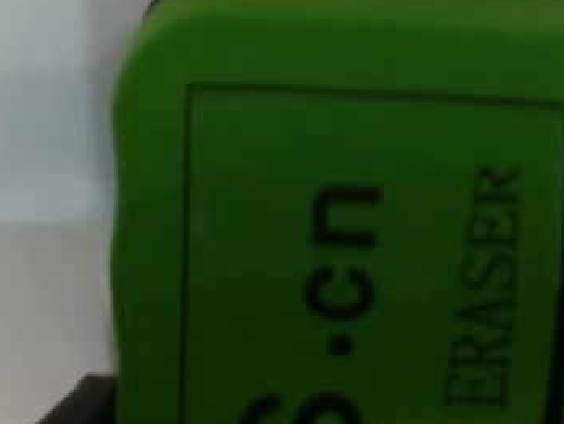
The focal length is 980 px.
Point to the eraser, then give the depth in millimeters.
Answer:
(418, 260), 89 millimeters

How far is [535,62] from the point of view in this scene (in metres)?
0.08

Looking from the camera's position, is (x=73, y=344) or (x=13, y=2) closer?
(x=13, y=2)

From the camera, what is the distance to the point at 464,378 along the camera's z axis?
9.4cm

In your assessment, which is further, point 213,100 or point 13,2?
point 13,2

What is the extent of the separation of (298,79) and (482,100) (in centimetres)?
1.6

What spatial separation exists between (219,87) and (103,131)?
33 millimetres

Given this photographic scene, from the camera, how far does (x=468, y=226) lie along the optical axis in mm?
88

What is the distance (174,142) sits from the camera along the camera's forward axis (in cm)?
8.5

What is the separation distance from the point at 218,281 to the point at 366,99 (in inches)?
0.85

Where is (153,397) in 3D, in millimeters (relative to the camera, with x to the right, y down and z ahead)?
(-12, 17, 95)

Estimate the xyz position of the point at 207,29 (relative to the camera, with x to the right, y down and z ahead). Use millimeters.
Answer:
(-6, -15, 81)

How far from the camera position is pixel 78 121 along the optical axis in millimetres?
111

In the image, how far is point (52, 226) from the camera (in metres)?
0.12

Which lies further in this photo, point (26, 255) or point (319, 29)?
point (26, 255)

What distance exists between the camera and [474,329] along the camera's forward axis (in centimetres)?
9.2

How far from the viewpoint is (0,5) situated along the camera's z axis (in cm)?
10.5

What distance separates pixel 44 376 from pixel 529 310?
2.64 inches
